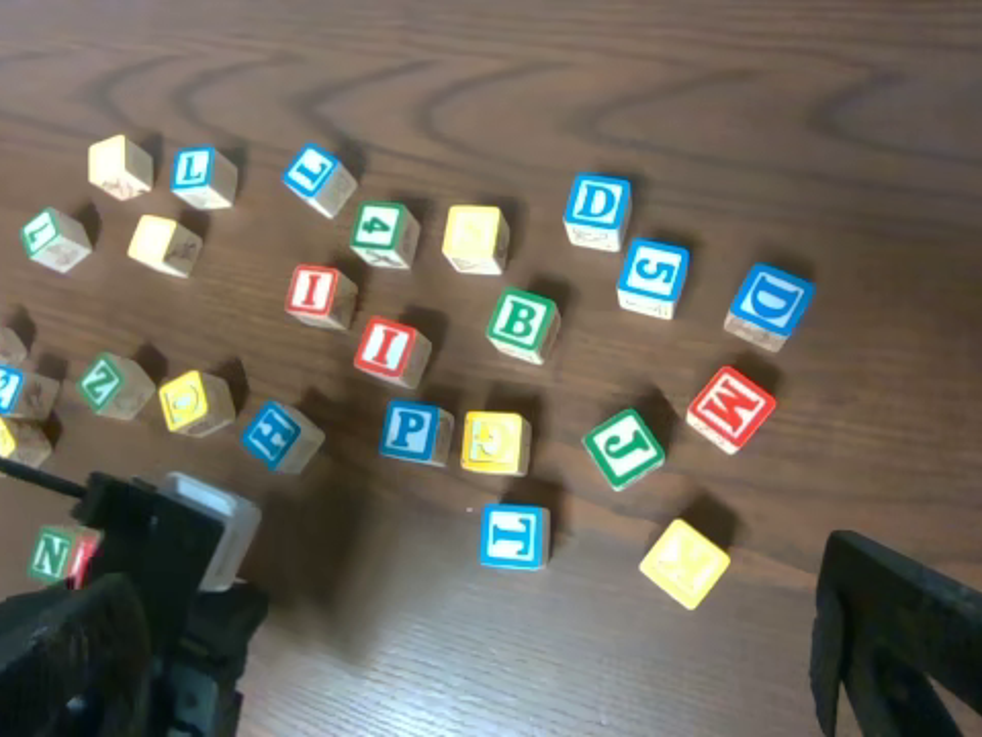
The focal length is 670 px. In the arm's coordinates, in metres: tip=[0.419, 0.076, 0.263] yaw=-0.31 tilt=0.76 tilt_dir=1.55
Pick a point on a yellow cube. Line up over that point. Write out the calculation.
Yellow cube: at (684, 564)
Spot straight below the gripper: (594, 581)
Error right in the picture ≈ 0.043 m
Error up in the picture ≈ 0.009 m
Picture right, in the arm's axes = (cos(yaw), sin(yaw)) = (cos(-0.31), sin(-0.31)) = (0.952, -0.305)
Picture up, in the arm's axes = (-sin(yaw), cos(yaw)) = (0.305, 0.952)
Move = error right * picture right + error up * picture up = 0.043 * (0.952, -0.305) + 0.009 * (0.305, 0.952) = (0.044, -0.005) m
Target = tip + move = (0.419, 0.076) + (0.044, -0.005) = (0.463, 0.071) m
Length of the move = sqrt(0.044^2 + (-0.005)^2) = 0.044 m
Lined up before the move (within 0.02 m)? 0.044 >= 0.02, so no
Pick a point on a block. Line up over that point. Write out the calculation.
Block: at (776, 295)
Spot straight below the gripper: (594, 581)
Error right in the picture ≈ 0.096 m
Error up in the picture ≈ 0.134 m
Picture right, in the arm's axes = (cos(yaw), sin(yaw)) = (cos(-0.31), sin(-0.31)) = (0.952, -0.305)
Picture up, in the arm's axes = (-sin(yaw), cos(yaw)) = (0.305, 0.952)
Move = error right * picture right + error up * picture up = 0.096 * (0.952, -0.305) + 0.134 * (0.305, 0.952) = (0.132, 0.098) m
Target = tip + move = (0.419, 0.076) + (0.132, 0.098) = (0.551, 0.174) m
Length of the move = sqrt(0.132^2 + 0.098^2) = 0.164 m
Lined up before the move (within 0.02 m)? 0.164 >= 0.02, so no
